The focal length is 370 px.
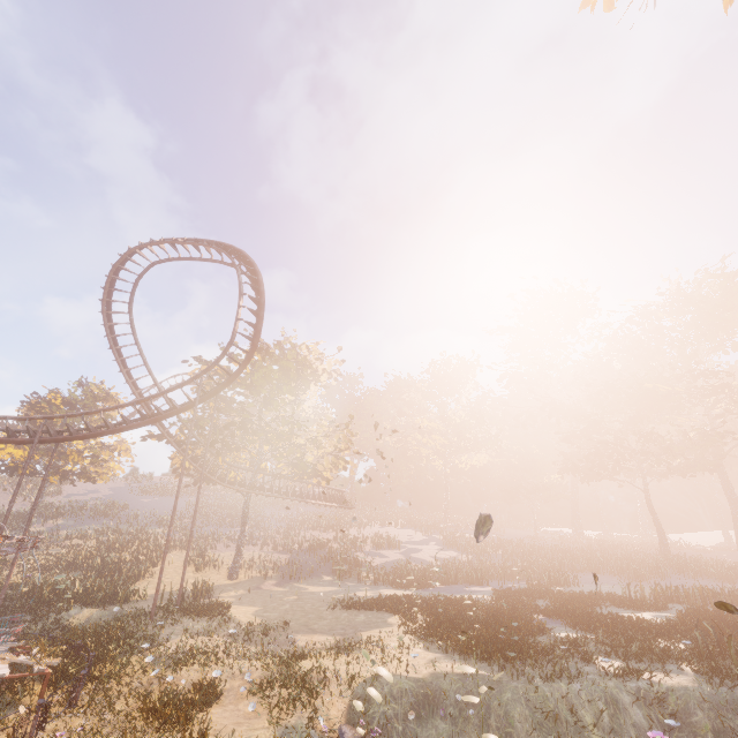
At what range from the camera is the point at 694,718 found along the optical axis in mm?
8703

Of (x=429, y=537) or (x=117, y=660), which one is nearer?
(x=117, y=660)

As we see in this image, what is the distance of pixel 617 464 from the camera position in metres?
42.7

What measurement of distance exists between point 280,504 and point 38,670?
6093 centimetres

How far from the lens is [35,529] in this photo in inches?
1533

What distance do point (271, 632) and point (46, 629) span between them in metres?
11.0

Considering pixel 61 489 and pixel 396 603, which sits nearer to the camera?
pixel 396 603

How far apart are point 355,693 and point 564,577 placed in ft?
93.4

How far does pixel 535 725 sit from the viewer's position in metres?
8.34

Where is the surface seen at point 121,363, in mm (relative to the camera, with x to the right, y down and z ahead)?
(-18643, -391, 27812)

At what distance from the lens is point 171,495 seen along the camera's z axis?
206ft

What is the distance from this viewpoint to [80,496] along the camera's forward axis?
5484 cm

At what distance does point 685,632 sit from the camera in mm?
13445

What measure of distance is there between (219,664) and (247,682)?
2.25 meters

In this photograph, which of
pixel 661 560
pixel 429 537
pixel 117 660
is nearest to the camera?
pixel 117 660

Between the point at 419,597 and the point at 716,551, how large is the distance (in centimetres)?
5544

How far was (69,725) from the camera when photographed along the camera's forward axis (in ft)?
27.2

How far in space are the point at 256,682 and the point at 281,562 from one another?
70.2 feet

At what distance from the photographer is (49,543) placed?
115ft

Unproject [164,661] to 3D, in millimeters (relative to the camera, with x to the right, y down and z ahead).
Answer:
(-6869, 9810, 12383)

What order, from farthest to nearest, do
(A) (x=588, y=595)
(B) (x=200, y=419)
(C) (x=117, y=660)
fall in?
1. (B) (x=200, y=419)
2. (A) (x=588, y=595)
3. (C) (x=117, y=660)

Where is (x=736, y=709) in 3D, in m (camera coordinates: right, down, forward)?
(8.51, 7.90, 8.55)
